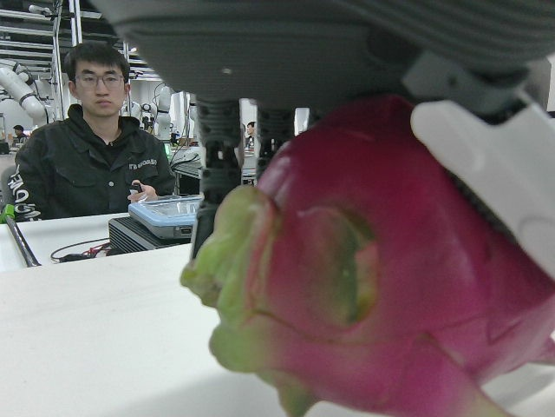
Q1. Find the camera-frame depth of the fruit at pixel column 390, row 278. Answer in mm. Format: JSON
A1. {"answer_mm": 83}

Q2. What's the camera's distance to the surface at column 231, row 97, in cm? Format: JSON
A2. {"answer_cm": 9.8}

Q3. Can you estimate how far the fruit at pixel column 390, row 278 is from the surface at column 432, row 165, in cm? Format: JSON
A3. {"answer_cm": 2.6}

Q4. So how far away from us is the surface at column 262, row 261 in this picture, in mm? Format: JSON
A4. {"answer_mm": 88}

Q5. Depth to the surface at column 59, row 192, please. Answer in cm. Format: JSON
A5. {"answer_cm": 123.5}

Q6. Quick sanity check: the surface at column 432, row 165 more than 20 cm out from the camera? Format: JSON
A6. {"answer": false}

